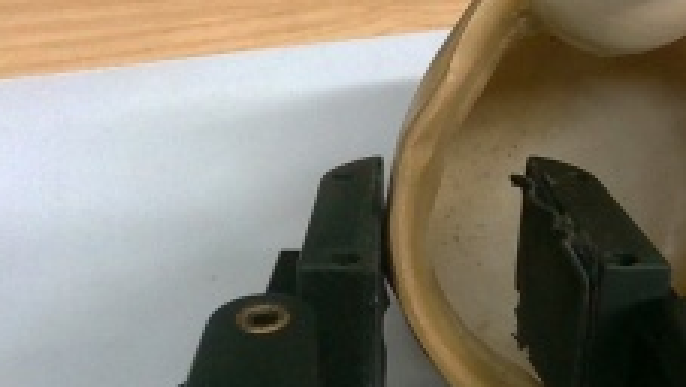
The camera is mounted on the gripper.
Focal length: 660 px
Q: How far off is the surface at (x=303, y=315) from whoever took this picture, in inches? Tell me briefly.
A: I'd estimate 2.8 inches.
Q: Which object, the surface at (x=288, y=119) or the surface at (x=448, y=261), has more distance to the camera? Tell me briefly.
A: The surface at (x=288, y=119), by depth.
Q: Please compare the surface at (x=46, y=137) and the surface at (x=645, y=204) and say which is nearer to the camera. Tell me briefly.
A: Should be the surface at (x=645, y=204).
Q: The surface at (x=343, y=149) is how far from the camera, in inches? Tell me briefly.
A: About 7.0 inches.
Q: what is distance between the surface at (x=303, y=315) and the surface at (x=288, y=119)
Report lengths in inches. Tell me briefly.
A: I'd say 4.6 inches.
